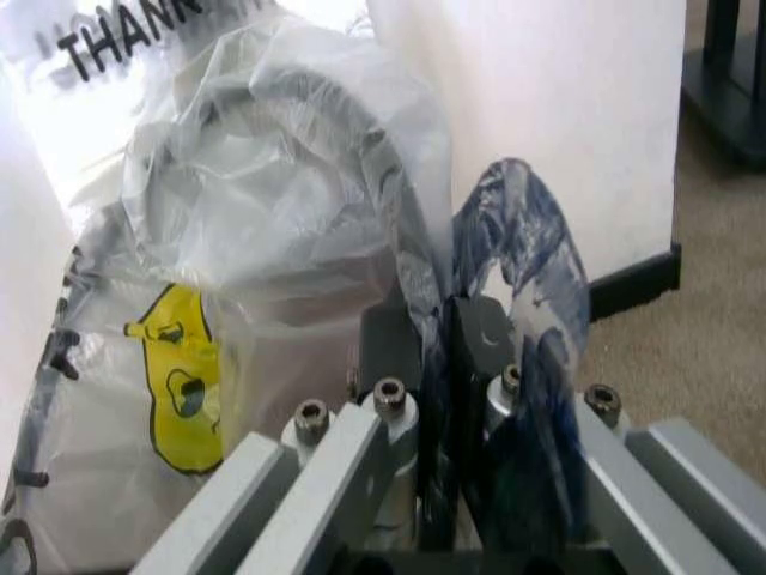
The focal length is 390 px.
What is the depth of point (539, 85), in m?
0.44
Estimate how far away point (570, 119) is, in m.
0.46
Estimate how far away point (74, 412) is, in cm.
18.4
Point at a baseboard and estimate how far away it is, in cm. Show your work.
Pixel: (642, 282)
Edge pixels: (628, 268), (645, 303)
Apparent size = sqrt((645 - 628)**2 + (303 - 268)**2) = 39 px
Physical size ~ 5.2 cm
Distance = focal length * physical size / apparent size = 390 * 5.2 / 39 = 52.0 cm
